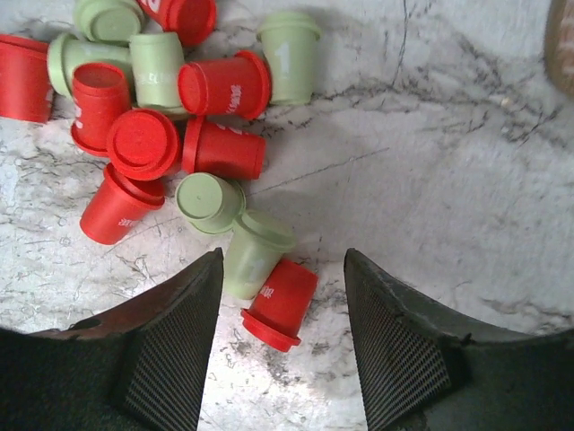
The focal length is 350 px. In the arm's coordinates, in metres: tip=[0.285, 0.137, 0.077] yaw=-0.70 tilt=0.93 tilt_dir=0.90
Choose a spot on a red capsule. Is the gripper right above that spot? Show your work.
Red capsule: at (280, 303)
Where the gripper would land: (281, 255)
Gap right in the image ≈ -0.001 m
Gap up in the image ≈ -0.025 m
Image right, in the arm's axes = (cos(yaw), sin(yaw)) = (cos(-0.70), sin(-0.70)) = (0.765, -0.644)
Image up, in the arm's axes = (-sin(yaw), cos(yaw)) = (0.644, 0.765)
Move = gap right * image right + gap up * image up = -0.001 * (0.765, -0.644) + (-0.025) * (0.644, 0.765) = (-0.017, -0.018) m
Goal = tip + move = (0.285, 0.137) + (-0.017, -0.018) = (0.268, 0.119) m
Distance to move = sqrt((-0.017)^2 + (-0.018)^2) = 0.025 m
Lined up (within 0.02 m)? 0.025 >= 0.02, so no
